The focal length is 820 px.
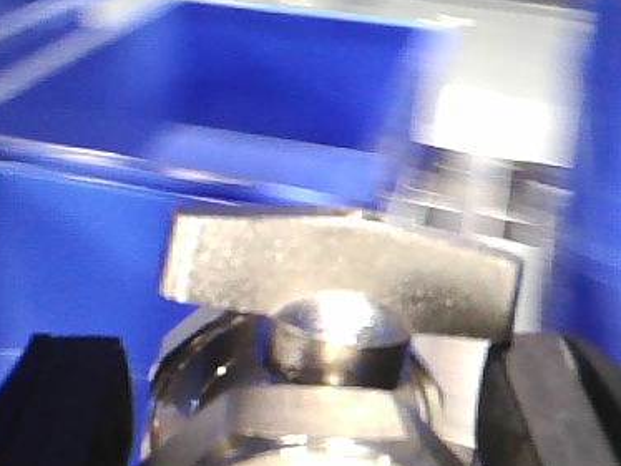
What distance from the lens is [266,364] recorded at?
0.110m

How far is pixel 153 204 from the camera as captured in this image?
52.3cm

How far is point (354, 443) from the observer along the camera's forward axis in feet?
0.319

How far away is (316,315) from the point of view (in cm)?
10.5

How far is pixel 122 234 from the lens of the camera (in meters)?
0.537

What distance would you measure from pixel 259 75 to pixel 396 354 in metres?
0.834

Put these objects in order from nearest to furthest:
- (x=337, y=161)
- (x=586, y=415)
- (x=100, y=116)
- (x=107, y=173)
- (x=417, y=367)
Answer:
(x=586, y=415)
(x=417, y=367)
(x=107, y=173)
(x=100, y=116)
(x=337, y=161)

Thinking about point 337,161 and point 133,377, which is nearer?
point 133,377

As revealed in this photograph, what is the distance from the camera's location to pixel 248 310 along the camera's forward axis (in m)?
0.105

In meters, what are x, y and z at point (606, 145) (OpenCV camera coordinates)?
(0.178, -0.053, 0.489)

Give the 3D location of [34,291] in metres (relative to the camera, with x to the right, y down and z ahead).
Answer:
(-0.192, 0.040, 0.570)

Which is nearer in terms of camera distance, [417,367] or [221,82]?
[417,367]

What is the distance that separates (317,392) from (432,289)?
0.77 inches

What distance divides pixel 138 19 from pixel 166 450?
81.7 centimetres

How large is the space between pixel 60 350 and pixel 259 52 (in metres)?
0.831

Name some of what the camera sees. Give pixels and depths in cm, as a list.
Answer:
- steel valve (329,297): 10.4 cm

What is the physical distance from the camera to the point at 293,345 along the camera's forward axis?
0.344 feet

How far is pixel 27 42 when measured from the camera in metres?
0.833
